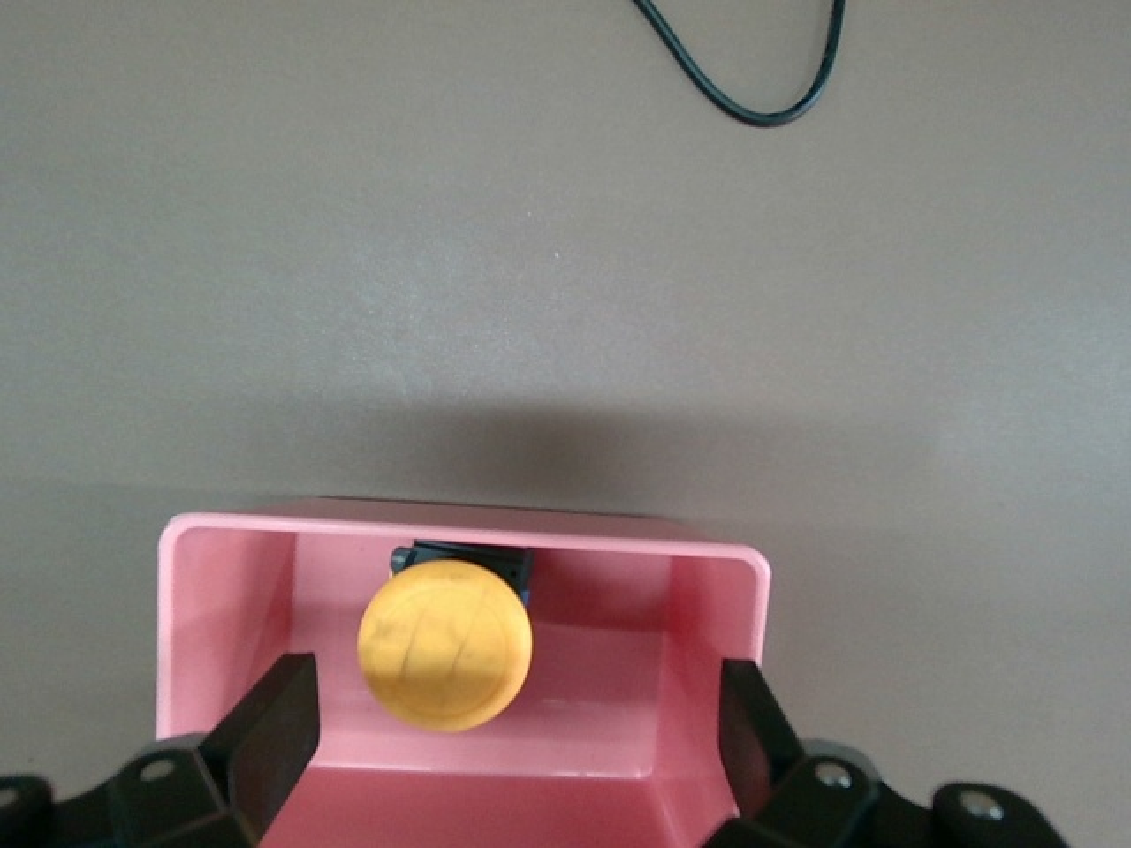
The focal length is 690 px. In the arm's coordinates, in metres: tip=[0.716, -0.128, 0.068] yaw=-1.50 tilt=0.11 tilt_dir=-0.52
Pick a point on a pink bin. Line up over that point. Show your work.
Pink bin: pixel (603, 751)
Spot straight below the gripper: (524, 675)
Offset right in the picture ≈ 0.027 m
Offset up in the picture ≈ -0.057 m
Picture right, in the arm's axes = (cos(yaw), sin(yaw)) = (cos(-1.50), sin(-1.50)) = (0.071, -0.997)
Picture up, in the arm's axes = (-sin(yaw), cos(yaw)) = (0.997, 0.071)
Move = offset right × picture right + offset up × picture up = 0.027 × (0.071, -0.997) + (-0.057) × (0.997, 0.071) = (-0.055, -0.031) m
New position = tip + move = (0.716, -0.128) + (-0.055, -0.031) = (0.661, -0.159) m
Length of the move = √((-0.055)² + (-0.031)²) = 0.063 m
Already lined up (within 0.02 m)? 0.063 ≥ 0.02, so no
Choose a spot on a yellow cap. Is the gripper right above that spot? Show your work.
Yellow cap: pixel (446, 640)
Spot straight below the gripper: (524, 675)
Offset right in the picture ≈ -0.017 m
Offset up in the picture ≈ 0.013 m
Picture right, in the arm's axes = (cos(yaw), sin(yaw)) = (cos(-1.50), sin(-1.50)) = (0.071, -0.997)
Picture up, in the arm's axes = (-sin(yaw), cos(yaw)) = (0.997, 0.071)
Move = offset right × picture right + offset up × picture up = -0.017 × (0.071, -0.997) + 0.013 × (0.997, 0.071) = (0.012, 0.018) m
New position = tip + move = (0.716, -0.128) + (0.012, 0.018) = (0.728, -0.110) m
Length of the move = √(0.012² + 0.018²) = 0.022 m
Lined up (within 0.02 m)? 0.022 ≥ 0.02, so no
